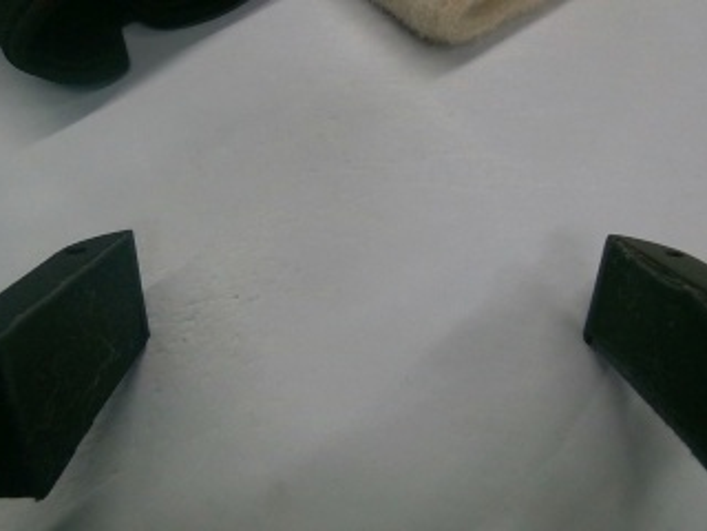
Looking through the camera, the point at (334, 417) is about 0.092 m away.
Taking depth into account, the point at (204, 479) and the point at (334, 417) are 0.026 m apart.
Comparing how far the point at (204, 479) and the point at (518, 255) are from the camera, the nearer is the point at (204, 479).
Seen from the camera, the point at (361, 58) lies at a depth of 0.130 m.
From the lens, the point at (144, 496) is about 0.084 m away.
